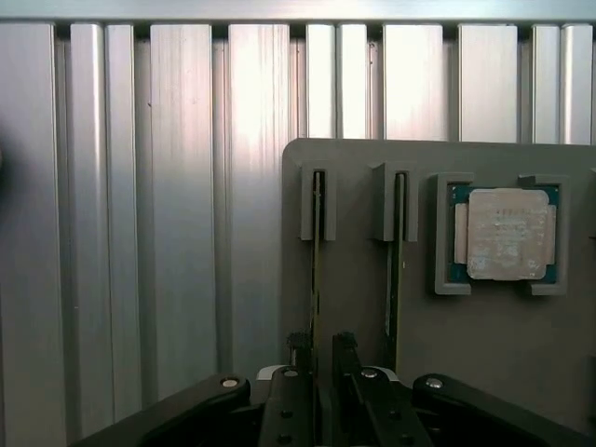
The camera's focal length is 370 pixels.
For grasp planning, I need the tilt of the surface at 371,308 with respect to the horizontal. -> 1°.
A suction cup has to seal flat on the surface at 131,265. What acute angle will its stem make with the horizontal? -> 90°.
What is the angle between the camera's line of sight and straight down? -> 2°.
